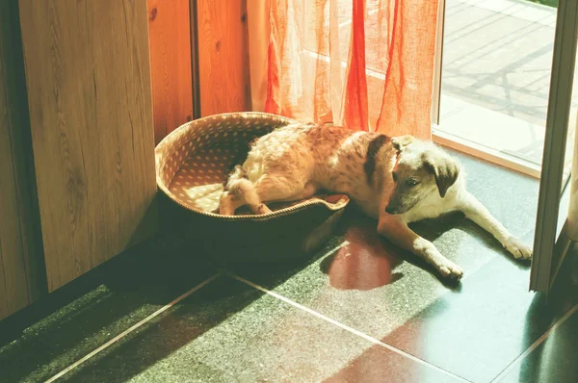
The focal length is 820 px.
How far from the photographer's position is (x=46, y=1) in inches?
97.6

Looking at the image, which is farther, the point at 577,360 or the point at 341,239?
the point at 341,239

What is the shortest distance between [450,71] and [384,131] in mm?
880

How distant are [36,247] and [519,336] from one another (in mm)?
1659

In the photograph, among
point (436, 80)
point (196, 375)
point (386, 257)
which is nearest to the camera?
point (196, 375)

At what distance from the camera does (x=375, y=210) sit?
3490 mm

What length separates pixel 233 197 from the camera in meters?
3.32

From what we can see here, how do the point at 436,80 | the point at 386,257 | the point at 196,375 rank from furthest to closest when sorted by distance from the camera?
the point at 436,80
the point at 386,257
the point at 196,375

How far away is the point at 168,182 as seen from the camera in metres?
3.49

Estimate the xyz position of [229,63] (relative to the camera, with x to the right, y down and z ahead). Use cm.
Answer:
(-28, -61, 390)

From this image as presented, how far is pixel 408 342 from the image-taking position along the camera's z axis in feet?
9.07

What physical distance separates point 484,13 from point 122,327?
292 centimetres

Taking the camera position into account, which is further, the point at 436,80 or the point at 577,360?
the point at 436,80

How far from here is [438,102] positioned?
156 inches

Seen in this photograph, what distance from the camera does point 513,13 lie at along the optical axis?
15.2 feet

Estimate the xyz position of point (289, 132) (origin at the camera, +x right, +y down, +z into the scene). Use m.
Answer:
(0.00, -0.26, 3.57)

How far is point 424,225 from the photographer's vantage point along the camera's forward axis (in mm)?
3479

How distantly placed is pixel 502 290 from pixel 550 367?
446 millimetres

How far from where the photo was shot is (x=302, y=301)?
2.99 meters

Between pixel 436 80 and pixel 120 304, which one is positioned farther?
pixel 436 80

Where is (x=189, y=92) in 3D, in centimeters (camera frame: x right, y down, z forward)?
(-46, -45, 374)

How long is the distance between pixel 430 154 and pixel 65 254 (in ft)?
4.69

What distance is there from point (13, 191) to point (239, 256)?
91 centimetres
